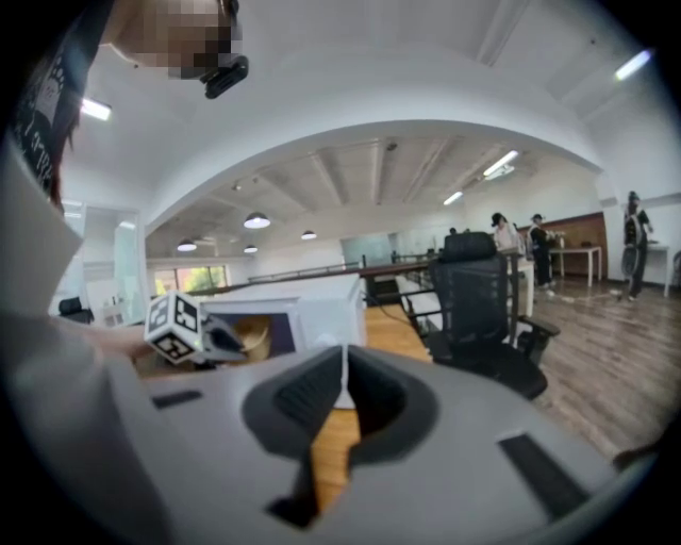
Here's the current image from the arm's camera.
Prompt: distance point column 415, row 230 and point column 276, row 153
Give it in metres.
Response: 4.793 metres

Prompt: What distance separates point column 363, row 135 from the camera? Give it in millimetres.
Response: 1167 millimetres

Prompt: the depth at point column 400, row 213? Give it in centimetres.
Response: 505.4 centimetres

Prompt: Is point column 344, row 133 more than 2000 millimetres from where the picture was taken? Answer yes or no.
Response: No

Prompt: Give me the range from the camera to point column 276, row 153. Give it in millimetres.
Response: 1226 millimetres

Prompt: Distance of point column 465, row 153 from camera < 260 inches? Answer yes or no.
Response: Yes

